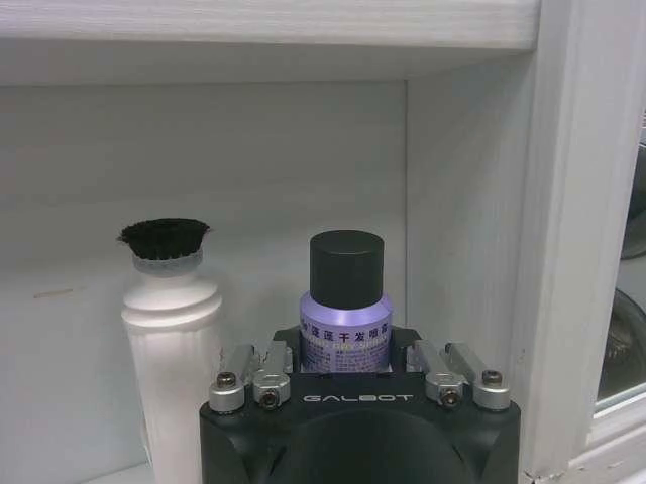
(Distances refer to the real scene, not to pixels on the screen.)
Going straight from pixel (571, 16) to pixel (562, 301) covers 4.0 inches.
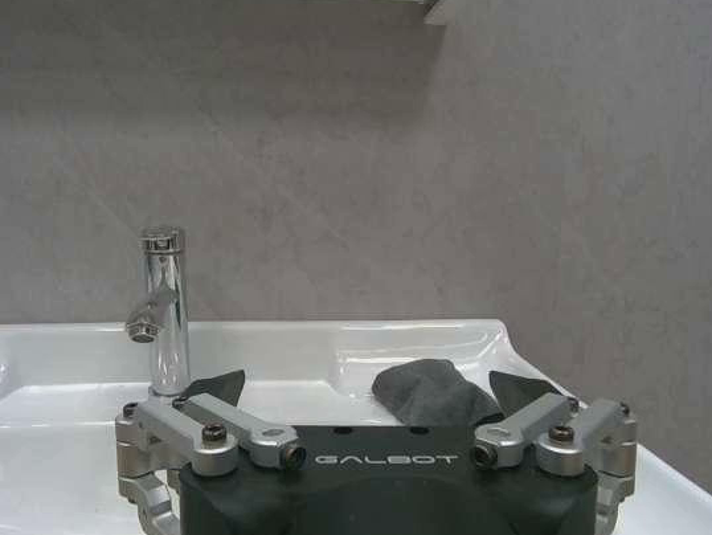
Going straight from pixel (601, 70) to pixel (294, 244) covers 16.7 inches.
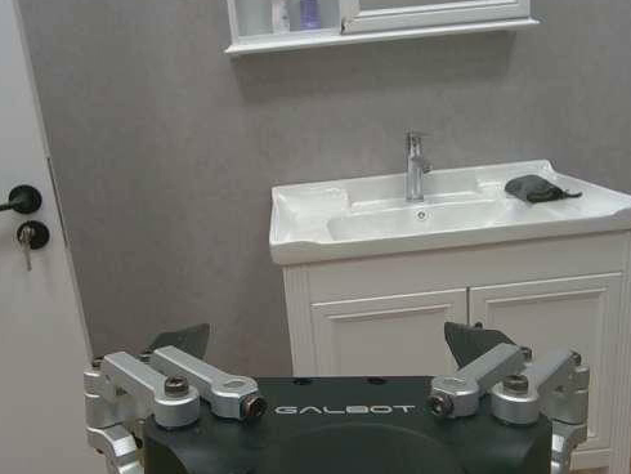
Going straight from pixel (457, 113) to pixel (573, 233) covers 19.9 inches.
